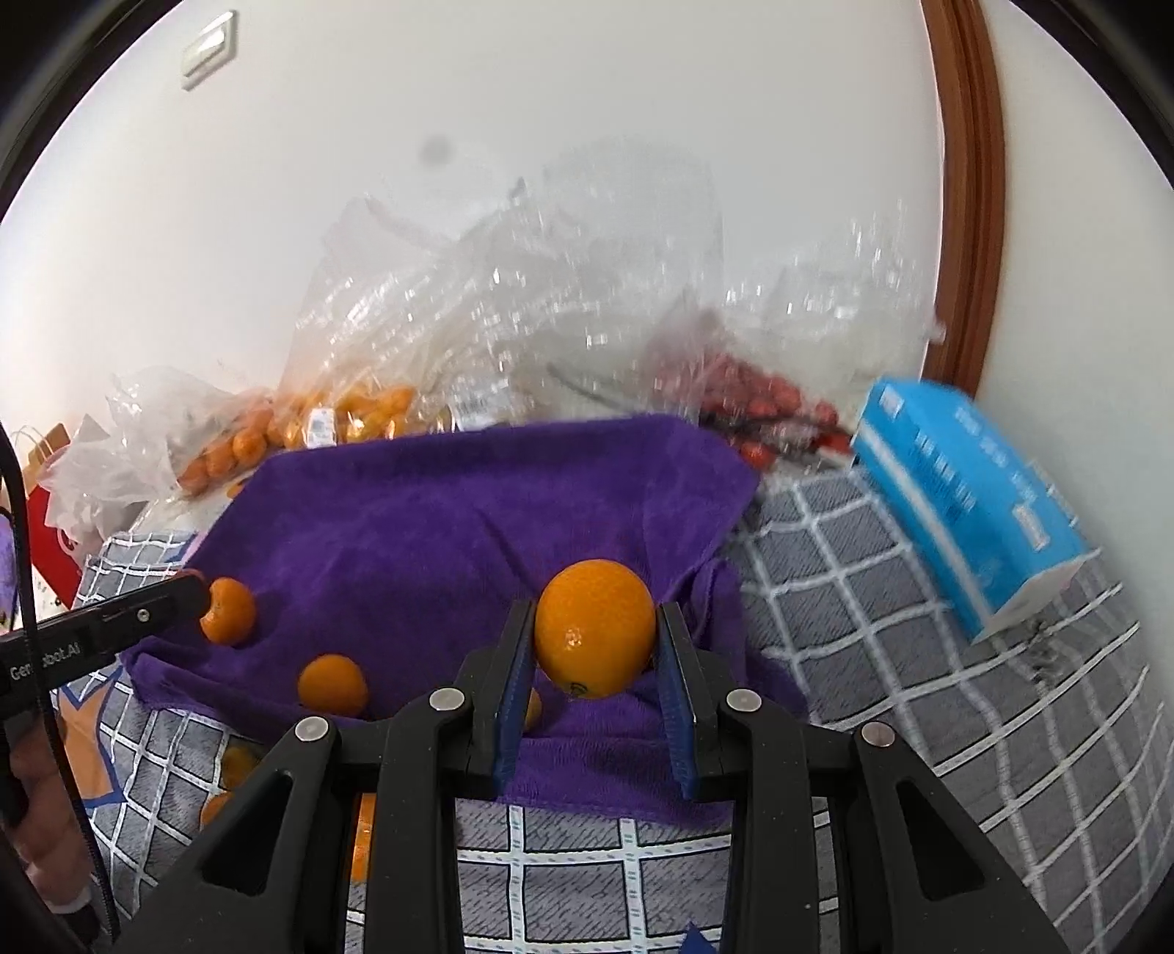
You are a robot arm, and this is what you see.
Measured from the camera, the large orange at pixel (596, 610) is 10.3 centimetres away.
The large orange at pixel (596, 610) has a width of 2.9 centimetres.
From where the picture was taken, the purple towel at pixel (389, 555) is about 25.4 centimetres away.
